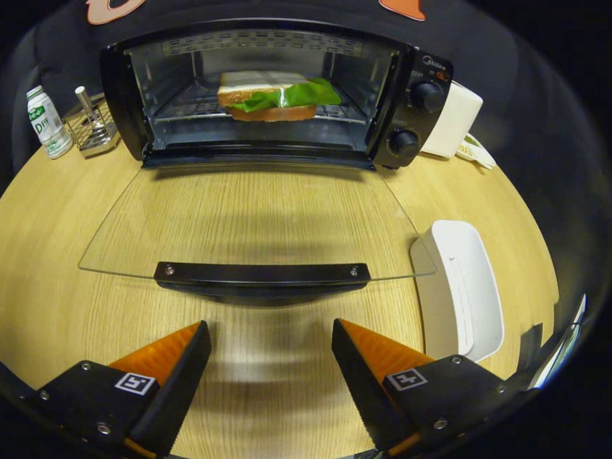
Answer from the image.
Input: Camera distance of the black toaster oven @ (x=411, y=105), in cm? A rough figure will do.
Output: Around 19 centimeters.
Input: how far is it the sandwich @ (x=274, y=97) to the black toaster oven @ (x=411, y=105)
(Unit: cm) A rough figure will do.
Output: Looks like 13 centimeters.
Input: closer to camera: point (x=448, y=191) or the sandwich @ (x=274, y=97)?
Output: The sandwich @ (x=274, y=97) is closest.
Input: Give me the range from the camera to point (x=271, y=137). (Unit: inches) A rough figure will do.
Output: About 10 inches.
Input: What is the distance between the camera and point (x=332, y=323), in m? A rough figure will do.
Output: It's roughly 0.17 meters from the lens.
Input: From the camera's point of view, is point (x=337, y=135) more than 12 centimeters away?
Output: Yes.
